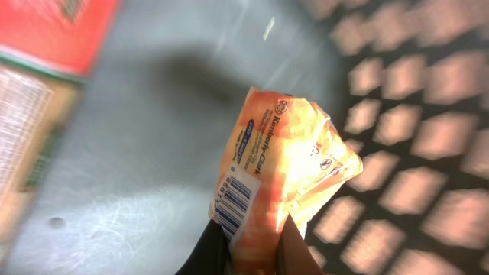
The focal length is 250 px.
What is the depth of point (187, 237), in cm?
16.5
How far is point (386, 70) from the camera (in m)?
0.132
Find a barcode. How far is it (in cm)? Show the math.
Position in the image: (231, 208)
Edges: (223, 233), (240, 182)
Size in the image = √((240 − 223)² + (233 − 182)²) = 54 px
Physical size ≈ 1.5 cm
Depth = focal length × physical size ÷ size in the image = 250 × 1.5 ÷ 54 = 6.9 cm
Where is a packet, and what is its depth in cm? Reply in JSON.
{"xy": [287, 156], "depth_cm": 6.8}
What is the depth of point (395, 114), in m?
0.134
